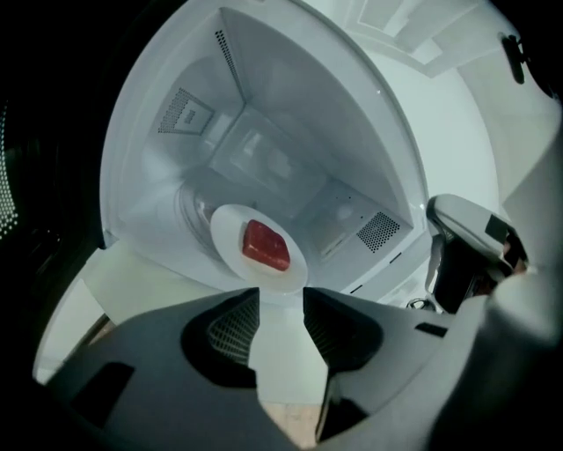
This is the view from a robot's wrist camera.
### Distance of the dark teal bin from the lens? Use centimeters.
I can't answer that: there isn't a dark teal bin in the photo.

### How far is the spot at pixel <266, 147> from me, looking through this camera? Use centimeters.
28.1 centimetres.

